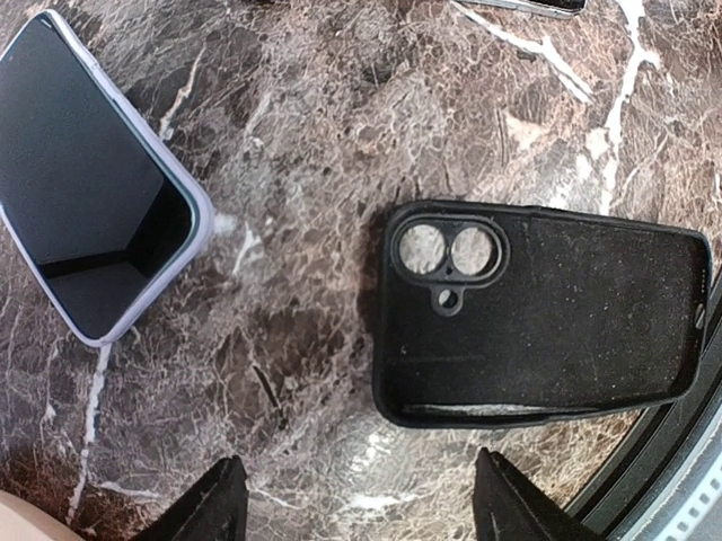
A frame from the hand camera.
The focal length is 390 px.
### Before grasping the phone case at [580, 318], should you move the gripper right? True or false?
True.

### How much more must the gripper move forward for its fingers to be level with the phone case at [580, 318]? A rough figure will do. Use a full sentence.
Counting only the direction the gripper points, the phone case at [580, 318] is ahead of the jaw tips by 5 centimeters.

